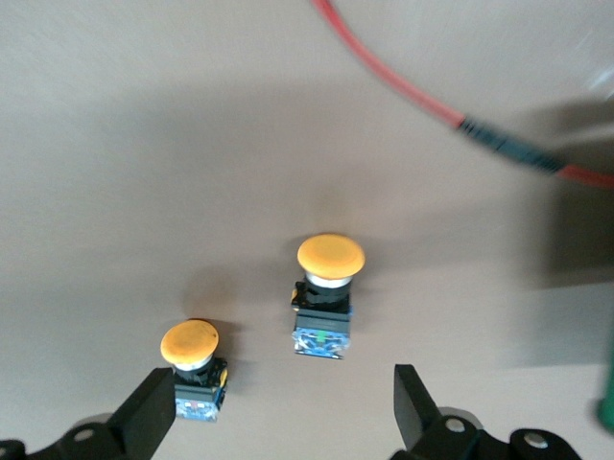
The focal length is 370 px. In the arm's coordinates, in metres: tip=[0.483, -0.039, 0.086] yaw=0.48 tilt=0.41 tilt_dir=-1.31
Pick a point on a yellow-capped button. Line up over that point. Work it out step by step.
Yellow-capped button: pixel (331, 256)
Spot straight below the gripper: (302, 283)
Gap right in the picture ~ 0.017 m
Gap up in the picture ~ 0.018 m
Picture right, in the arm's axes = (cos(yaw), sin(yaw)) = (cos(0.48), sin(0.48)) = (0.887, 0.462)
Picture up, in the arm's axes = (-sin(yaw), cos(yaw)) = (-0.462, 0.887)
Move = gap right * picture right + gap up * picture up = 0.017 * (0.887, 0.462) + 0.018 * (-0.462, 0.887) = (0.007, 0.024) m
Goal = tip + move = (0.483, -0.039) + (0.007, 0.024) = (0.490, -0.015) m
Length of the move = sqrt(0.007**2 + 0.024**2) = 0.025 m
Lined up already (within 0.02 m)? 0.025 >= 0.02, so no
